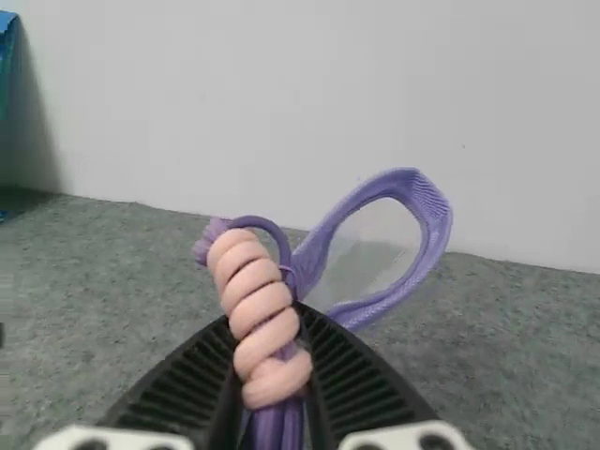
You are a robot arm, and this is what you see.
1. Give me the longest visible dimension of the coil at pixel (262, 320).
0.045 metres
2. What would you say the width of the coil at pixel (262, 320) is?
0.016 metres
3. The coil at pixel (262, 320) is how far from the camera?
0.104 metres
